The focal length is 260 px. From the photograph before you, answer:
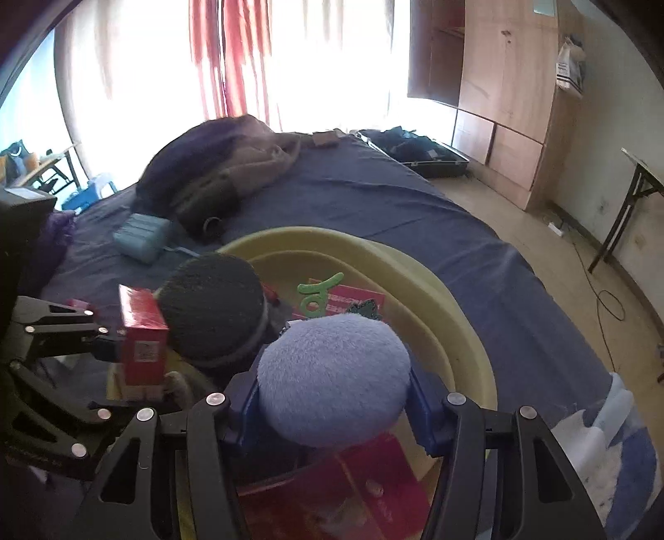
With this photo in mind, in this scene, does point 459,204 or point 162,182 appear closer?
point 162,182

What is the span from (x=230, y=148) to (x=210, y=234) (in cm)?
18.4

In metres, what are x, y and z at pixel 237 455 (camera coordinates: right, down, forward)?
(-0.029, 0.050, 0.061)

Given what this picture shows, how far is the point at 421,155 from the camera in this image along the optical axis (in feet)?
4.847

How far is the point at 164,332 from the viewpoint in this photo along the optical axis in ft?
0.347

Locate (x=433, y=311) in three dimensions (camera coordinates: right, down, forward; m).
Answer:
(0.071, 0.018, 0.174)

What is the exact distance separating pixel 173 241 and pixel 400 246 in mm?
287

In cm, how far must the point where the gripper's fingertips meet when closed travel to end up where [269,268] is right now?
12.1

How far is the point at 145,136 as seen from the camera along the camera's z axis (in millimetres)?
1134

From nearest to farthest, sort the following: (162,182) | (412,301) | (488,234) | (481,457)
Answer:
(481,457), (412,301), (488,234), (162,182)

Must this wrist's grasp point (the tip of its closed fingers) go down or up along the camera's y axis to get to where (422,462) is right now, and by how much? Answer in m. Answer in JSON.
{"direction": "down", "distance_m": 0.058}

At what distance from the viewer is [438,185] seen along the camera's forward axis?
1.457 meters

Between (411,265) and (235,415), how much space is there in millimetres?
175

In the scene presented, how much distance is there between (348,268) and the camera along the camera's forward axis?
0.220 metres

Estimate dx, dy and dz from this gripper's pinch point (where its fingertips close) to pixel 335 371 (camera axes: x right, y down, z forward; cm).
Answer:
(-0.1, -0.8, -4.8)

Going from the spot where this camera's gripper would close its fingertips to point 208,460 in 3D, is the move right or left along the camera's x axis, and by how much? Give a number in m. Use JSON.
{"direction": "left", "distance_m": 0.032}

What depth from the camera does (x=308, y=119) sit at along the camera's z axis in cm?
164.5

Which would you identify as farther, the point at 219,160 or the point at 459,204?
the point at 459,204

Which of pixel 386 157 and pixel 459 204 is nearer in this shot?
pixel 386 157

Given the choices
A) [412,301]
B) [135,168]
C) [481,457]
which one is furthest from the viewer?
[135,168]

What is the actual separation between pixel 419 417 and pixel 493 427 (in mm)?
26

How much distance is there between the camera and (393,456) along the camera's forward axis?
0.097 m

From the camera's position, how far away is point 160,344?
106mm

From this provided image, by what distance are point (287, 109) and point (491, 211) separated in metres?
1.522

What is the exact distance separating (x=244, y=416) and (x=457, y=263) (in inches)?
9.07

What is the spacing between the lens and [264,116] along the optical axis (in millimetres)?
1459

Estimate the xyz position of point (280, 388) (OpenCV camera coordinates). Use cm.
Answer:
(-1.8, 3.4, 8.1)
